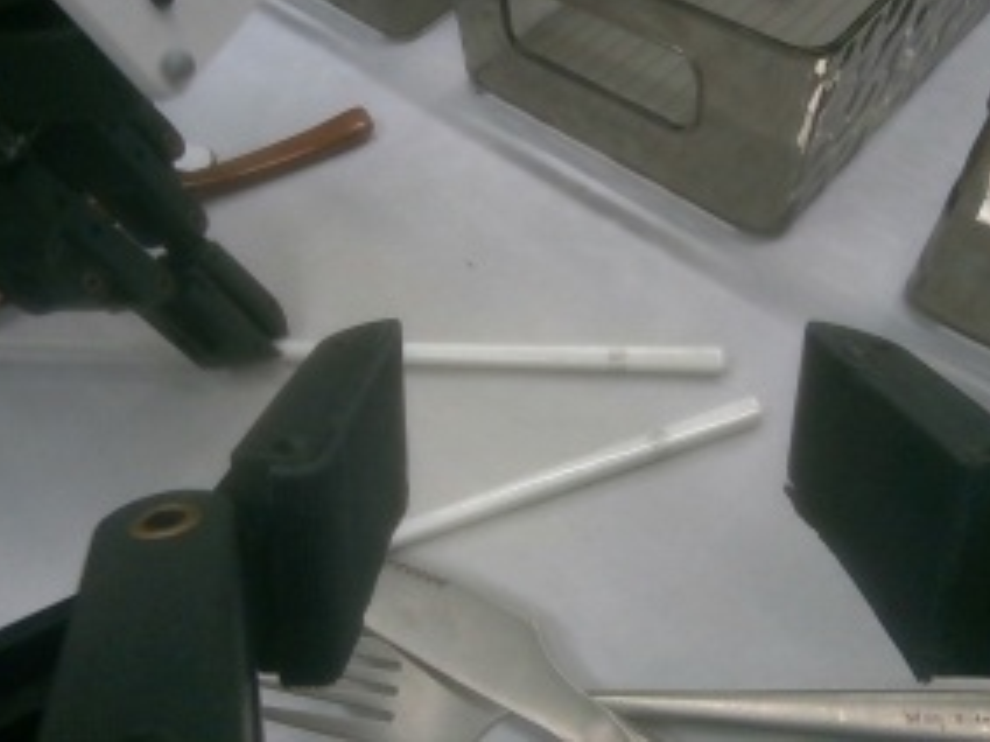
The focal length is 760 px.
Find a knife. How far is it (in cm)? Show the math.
Position in the image: (463, 635)
Endpoints: (488, 699), (527, 625)
Span in pixels = √((527 − 488)² + (699 − 625)²) = 84 px
Real span ≈ 1.9 cm
Depth = focal length × real span / span in pixels = 760 × 1.9 / 84 = 17.2 cm
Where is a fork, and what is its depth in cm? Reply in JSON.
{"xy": [400, 701], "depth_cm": 18.3}
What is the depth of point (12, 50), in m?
0.141
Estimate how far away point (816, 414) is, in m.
0.094
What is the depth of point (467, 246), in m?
0.270
